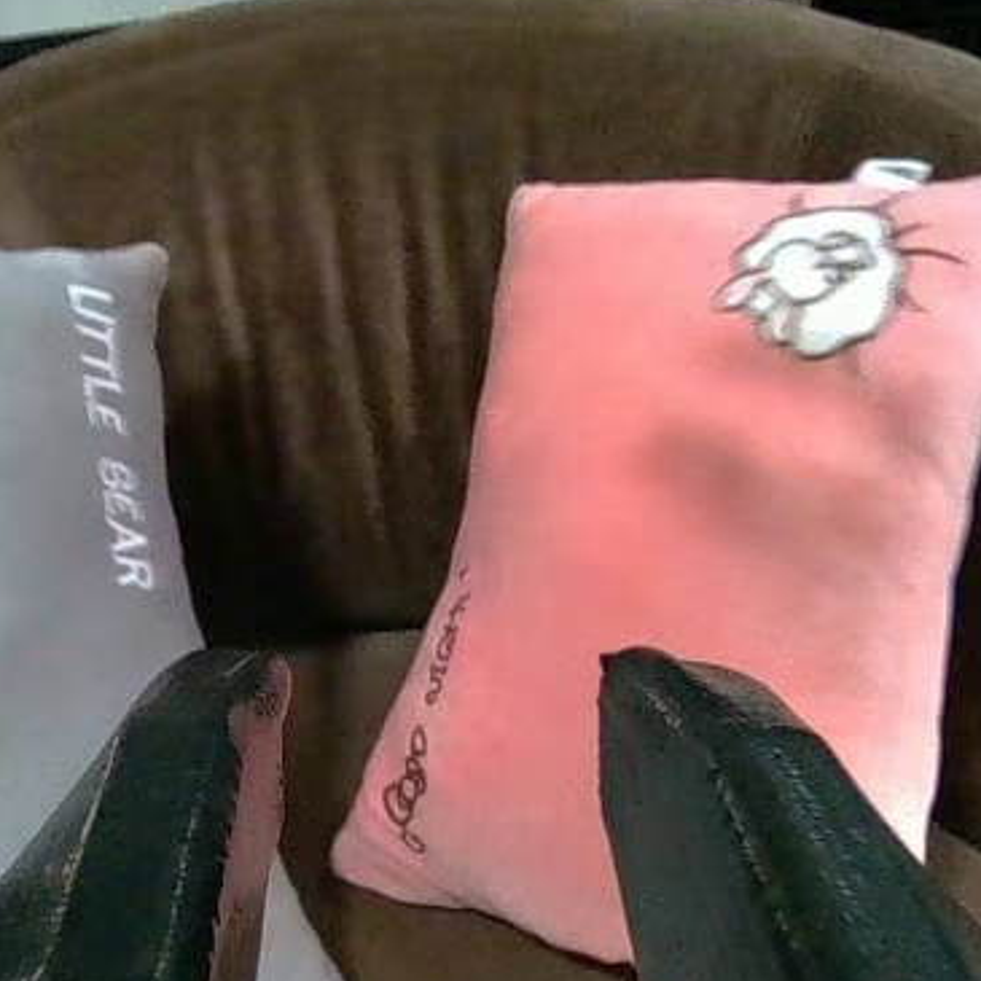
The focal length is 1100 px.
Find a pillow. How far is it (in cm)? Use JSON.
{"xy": [745, 382], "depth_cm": 46.8}
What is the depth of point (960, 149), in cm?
53.7
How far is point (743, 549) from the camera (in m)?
0.46
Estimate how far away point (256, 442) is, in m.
0.65
